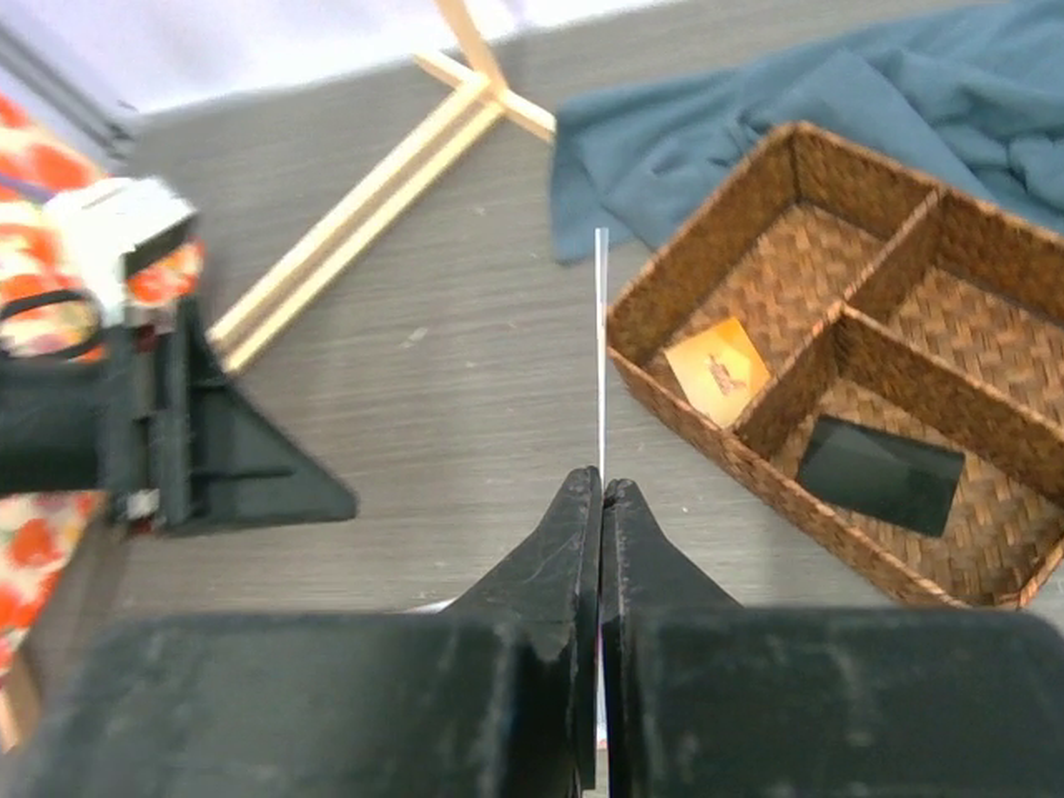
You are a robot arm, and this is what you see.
**Question:** The black card at 873,472 width (mm)? No need to be exact.
**Answer:** 49

**Question:** How far away does the black card at 873,472 sit from the point where this was shot (mm)? No need to be exact.
**Answer:** 414

**Question:** I want to know how far the tan card at 717,364 is from the camera. I need it in mm. No need to be exact.
**Answer:** 471

**Question:** How long is the black card at 873,472 in actual size (mm)? No need to be exact.
**Answer:** 83

